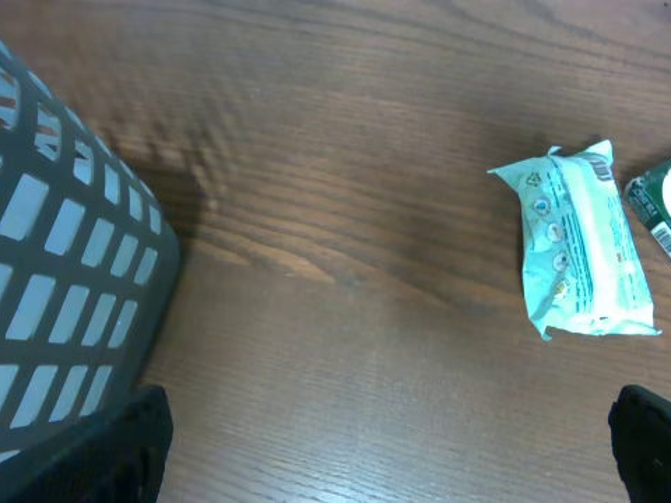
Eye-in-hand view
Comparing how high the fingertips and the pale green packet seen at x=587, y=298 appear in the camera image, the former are lower.
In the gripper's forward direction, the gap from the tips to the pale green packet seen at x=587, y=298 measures 141 millimeters.
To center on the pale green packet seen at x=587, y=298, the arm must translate right.
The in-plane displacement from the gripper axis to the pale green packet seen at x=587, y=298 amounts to 109 millimeters right and 59 millimeters down.
